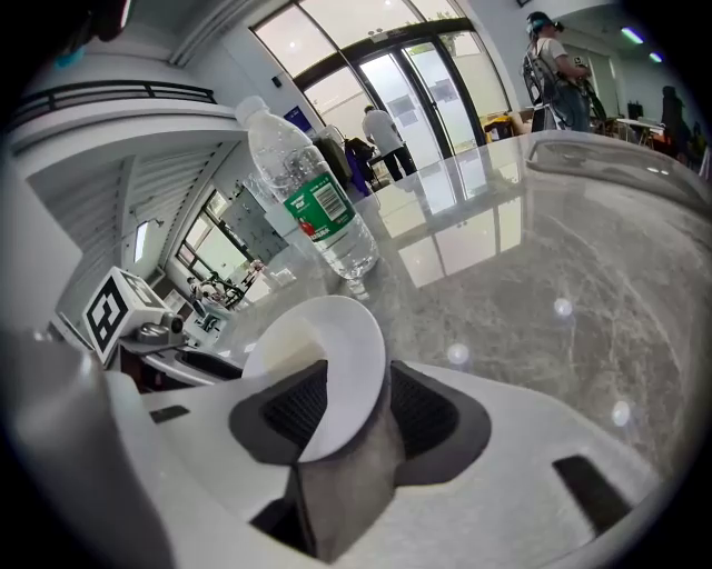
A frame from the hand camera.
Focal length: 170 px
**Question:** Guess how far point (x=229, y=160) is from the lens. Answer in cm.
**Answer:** The depth is 223.2 cm.

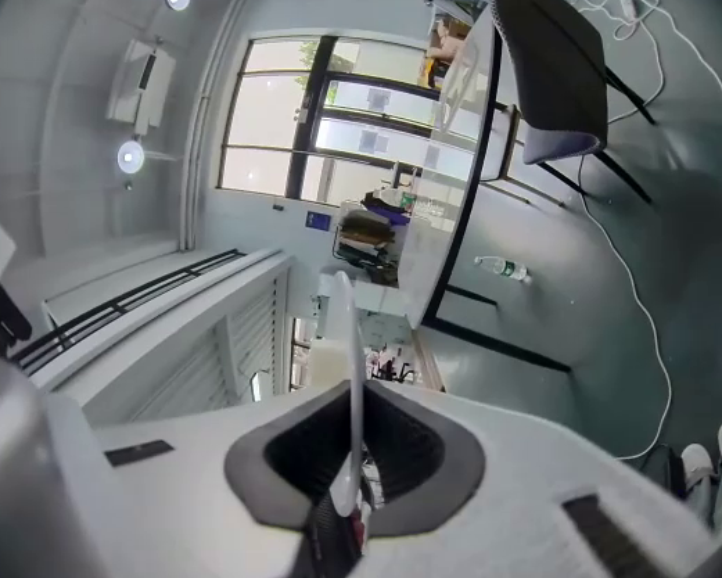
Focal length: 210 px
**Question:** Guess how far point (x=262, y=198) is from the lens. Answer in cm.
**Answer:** The depth is 356.5 cm.

